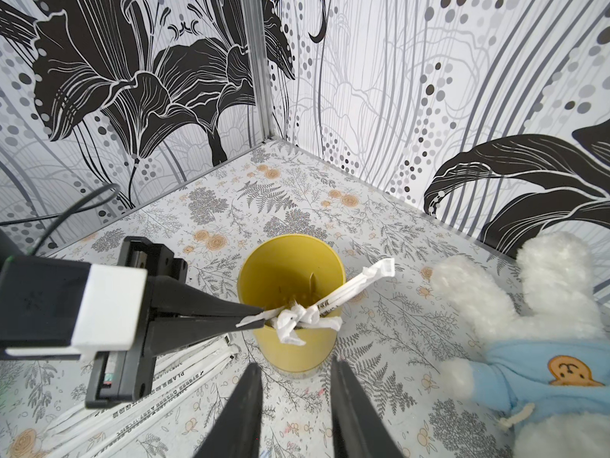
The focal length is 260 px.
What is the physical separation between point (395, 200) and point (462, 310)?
0.963ft

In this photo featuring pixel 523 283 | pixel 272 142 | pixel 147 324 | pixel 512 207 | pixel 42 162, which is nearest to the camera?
pixel 147 324

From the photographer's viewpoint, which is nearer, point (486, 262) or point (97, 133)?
point (486, 262)

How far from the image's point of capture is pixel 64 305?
92mm

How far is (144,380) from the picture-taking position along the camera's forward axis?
6.12 inches

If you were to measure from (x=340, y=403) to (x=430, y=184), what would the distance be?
548 mm

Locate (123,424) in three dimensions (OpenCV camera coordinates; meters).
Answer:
(-0.230, 0.230, 0.316)

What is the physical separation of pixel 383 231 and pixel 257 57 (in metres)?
0.56

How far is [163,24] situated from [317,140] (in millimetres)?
416

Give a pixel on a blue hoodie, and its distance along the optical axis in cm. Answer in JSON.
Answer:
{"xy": [522, 375], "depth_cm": 28.7}

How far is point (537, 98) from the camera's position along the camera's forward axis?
372 mm

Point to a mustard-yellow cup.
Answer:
(301,352)

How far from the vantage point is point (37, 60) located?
0.42m

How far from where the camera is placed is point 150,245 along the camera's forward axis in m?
0.19

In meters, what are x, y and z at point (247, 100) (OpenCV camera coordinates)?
(-0.170, -0.352, 0.752)

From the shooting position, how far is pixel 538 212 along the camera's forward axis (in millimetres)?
435

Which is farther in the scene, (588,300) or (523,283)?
(523,283)

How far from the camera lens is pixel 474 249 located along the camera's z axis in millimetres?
489

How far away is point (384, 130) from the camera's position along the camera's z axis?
562 millimetres
